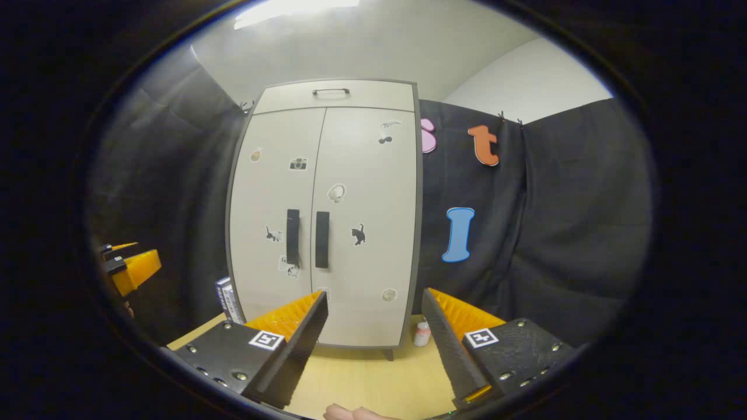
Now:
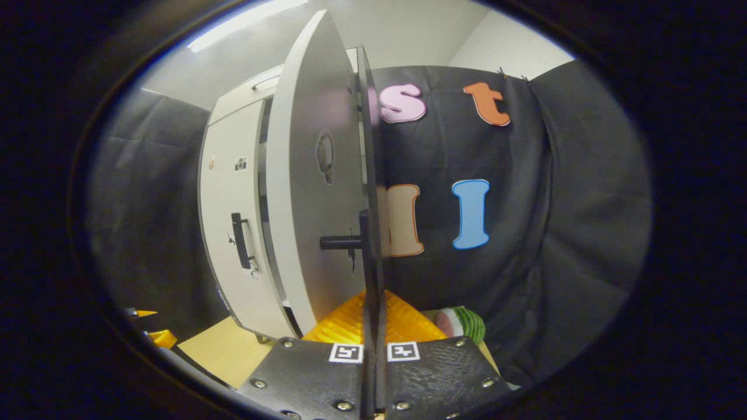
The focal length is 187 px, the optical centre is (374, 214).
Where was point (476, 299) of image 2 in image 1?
hidden
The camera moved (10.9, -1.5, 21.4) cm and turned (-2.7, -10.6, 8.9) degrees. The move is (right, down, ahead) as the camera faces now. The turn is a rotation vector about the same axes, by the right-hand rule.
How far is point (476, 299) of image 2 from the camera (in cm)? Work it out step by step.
Same point in image 1: hidden, so can't triangulate
Depth by eye: about 74.4 cm
